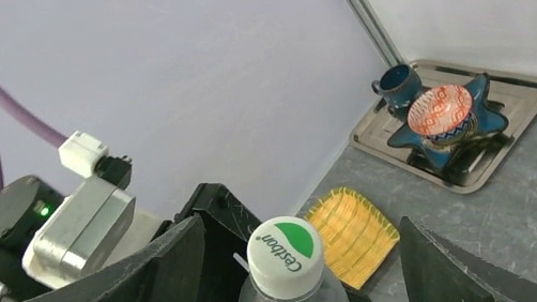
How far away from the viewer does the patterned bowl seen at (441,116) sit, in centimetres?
about 75.4 centimetres
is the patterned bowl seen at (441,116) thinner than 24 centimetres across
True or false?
true
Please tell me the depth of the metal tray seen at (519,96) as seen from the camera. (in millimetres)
about 739 millimetres
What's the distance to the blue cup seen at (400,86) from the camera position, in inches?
about 33.8 inches
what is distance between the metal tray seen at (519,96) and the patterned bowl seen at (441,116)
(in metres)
about 0.140 metres
